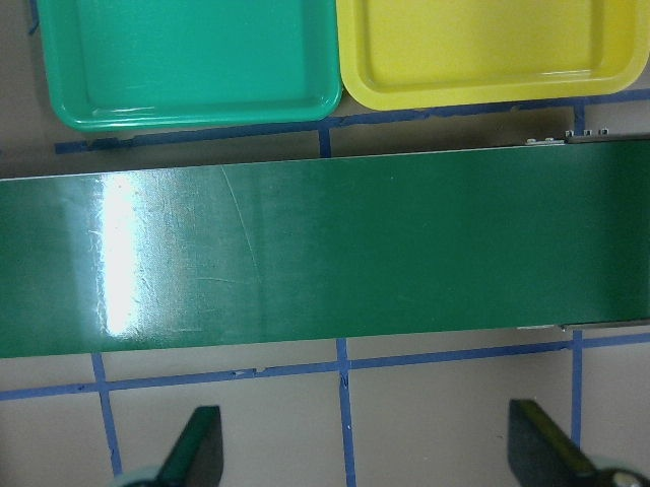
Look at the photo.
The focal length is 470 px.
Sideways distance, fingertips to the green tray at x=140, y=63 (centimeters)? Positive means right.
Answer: -18.0
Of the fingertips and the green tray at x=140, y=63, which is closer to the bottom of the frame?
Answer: the fingertips
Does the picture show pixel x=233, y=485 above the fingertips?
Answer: no
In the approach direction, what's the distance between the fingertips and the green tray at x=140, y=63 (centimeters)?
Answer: 28.0
